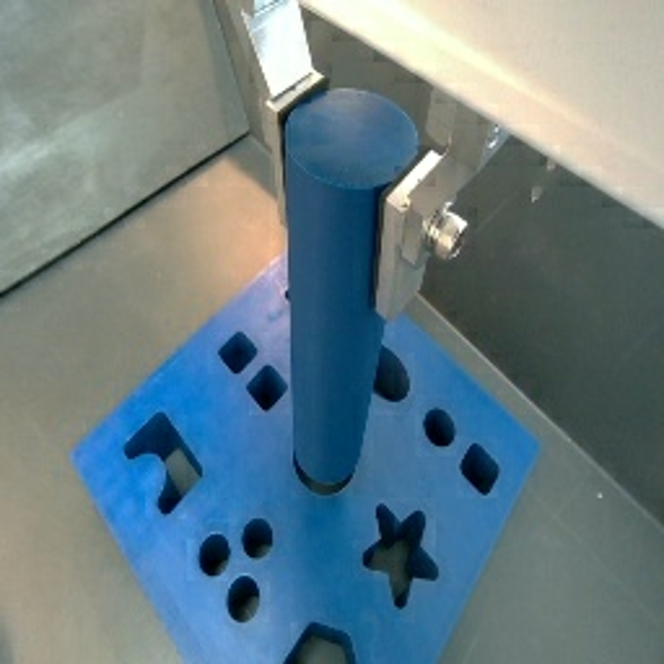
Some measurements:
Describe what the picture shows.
A gripper holds a tall blue cylinder upright over a blue board with cutouts of various shapes.
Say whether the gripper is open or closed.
Partly open, around a cylinder
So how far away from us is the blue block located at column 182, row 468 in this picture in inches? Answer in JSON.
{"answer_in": 12.2}
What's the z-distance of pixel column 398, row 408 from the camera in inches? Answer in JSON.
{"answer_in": 11.4}
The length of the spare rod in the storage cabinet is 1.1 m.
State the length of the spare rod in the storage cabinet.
The spare rod is 1.1 m long.
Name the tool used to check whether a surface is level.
A spirit level
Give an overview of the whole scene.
Two metal gripper fingers hold a blue cylinder whose lower end is at a round hole in a flat blue board. The board has other cutouts, including a star, small round holes and rounded squares. It rests on a grey-brown surface with dark grey panels behind it.
